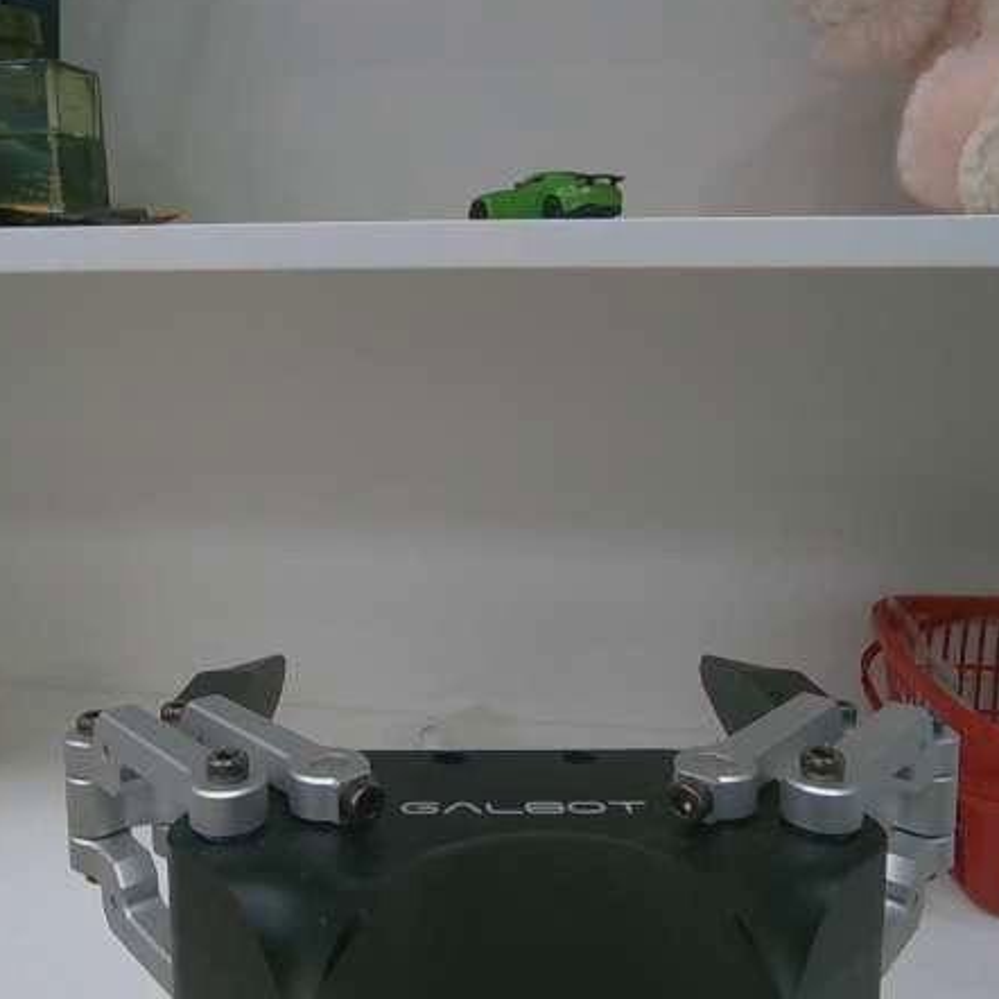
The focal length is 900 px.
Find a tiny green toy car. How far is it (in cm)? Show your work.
Position in the image: (548, 195)
Endpoints: (479, 196), (622, 193)
Size in the image = √((622 - 479)² + (196 - 193)²) = 143 px
True size ≈ 7.1 cm
Distance = focal length × true size / size in the image = 900 × 7.1 / 143 = 44.7 cm
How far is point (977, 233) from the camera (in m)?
0.32
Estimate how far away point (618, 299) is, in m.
0.57
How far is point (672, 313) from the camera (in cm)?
56.9
